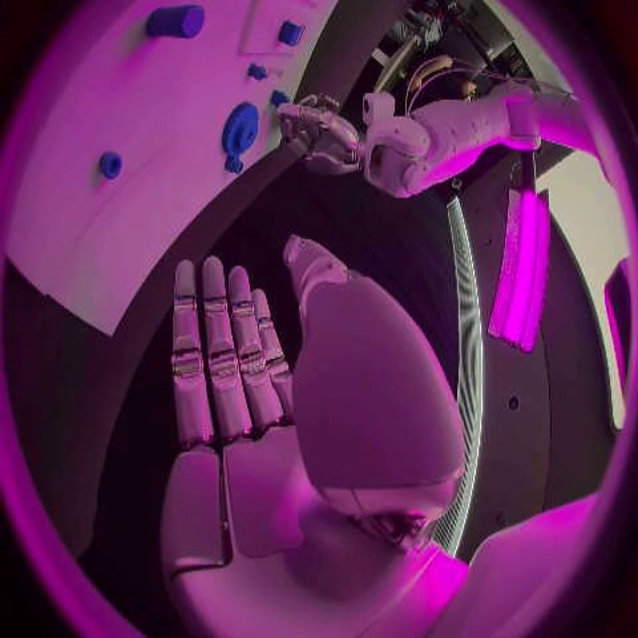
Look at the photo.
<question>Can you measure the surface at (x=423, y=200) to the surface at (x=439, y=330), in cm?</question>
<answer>Approx. 118.1 centimetres</answer>
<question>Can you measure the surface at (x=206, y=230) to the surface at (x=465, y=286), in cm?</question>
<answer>Approx. 195.0 centimetres</answer>
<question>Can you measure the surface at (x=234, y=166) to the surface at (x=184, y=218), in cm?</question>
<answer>Approx. 8.9 centimetres</answer>
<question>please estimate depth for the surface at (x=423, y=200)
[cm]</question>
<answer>Approx. 153.4 centimetres</answer>
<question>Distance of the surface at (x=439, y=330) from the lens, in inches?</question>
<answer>Approx. 44.0 inches</answer>
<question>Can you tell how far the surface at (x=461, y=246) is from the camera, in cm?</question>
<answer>Approx. 150.6 centimetres</answer>
